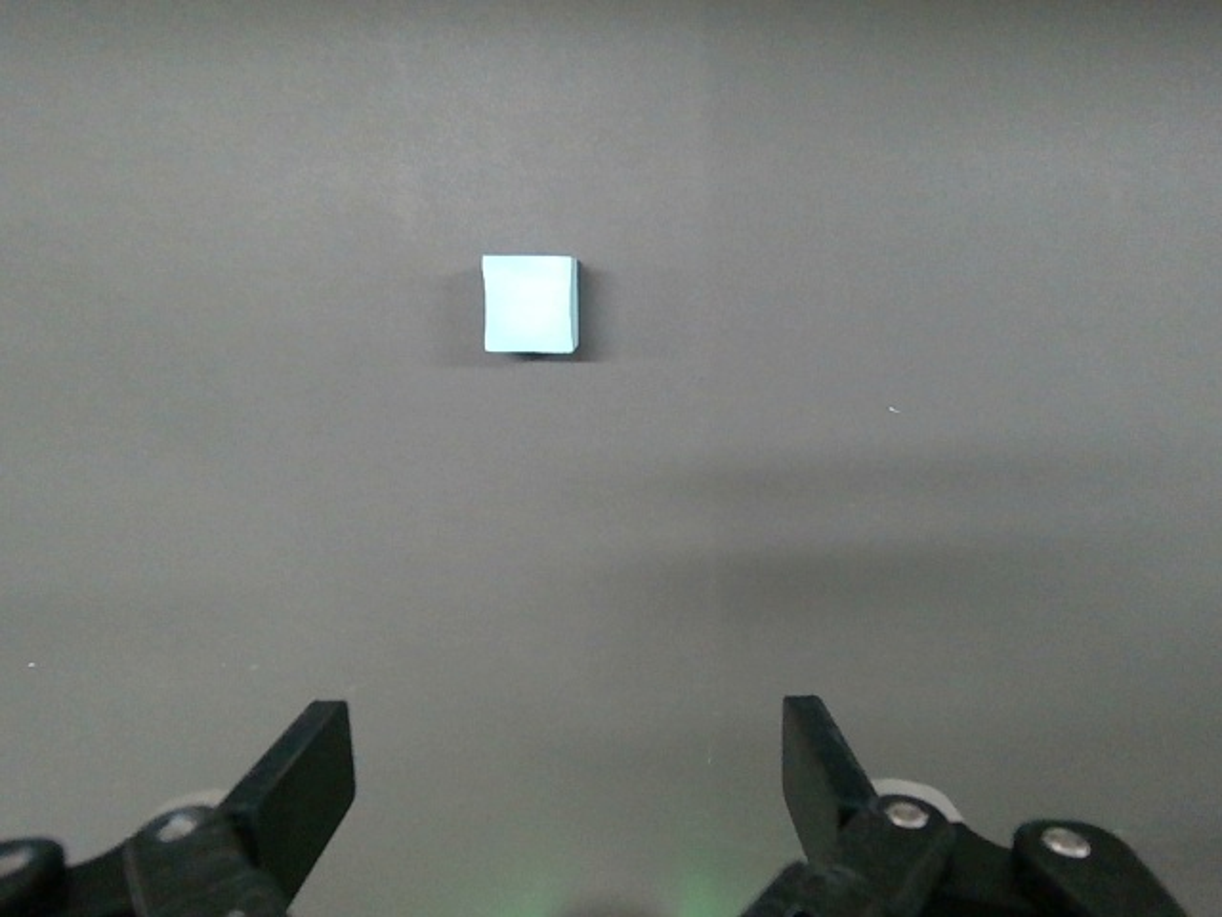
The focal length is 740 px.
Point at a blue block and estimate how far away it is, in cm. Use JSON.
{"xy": [527, 287], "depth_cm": 47.6}
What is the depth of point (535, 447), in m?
0.560
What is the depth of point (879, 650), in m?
0.596
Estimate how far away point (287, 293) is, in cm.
53.5
